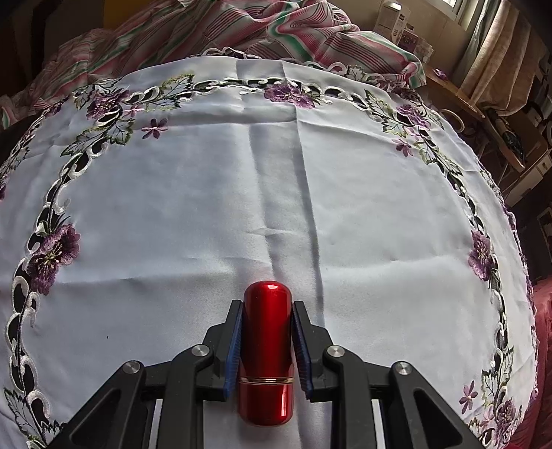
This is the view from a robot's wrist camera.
the point at (x=195, y=368) camera range: 0.062 m
depth of the point at (x=134, y=182): 0.151 m
the point at (x=344, y=61) compared to the point at (x=421, y=177), nearer: The point at (x=421, y=177)
the point at (x=343, y=153) distance to camera: 0.197 m
